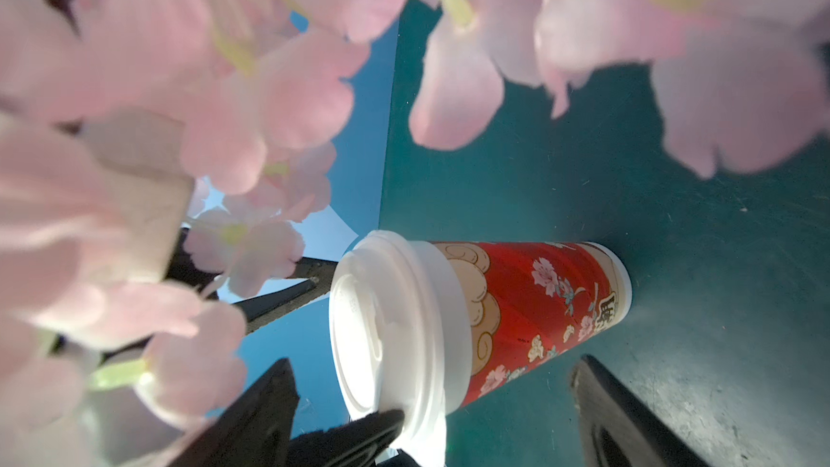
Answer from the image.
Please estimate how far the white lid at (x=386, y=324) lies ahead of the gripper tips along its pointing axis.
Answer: roughly 32mm
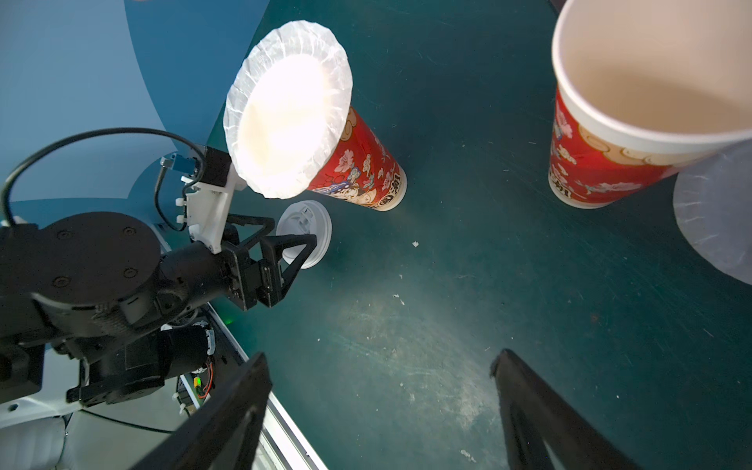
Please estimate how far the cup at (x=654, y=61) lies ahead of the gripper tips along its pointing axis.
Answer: roughly 62mm
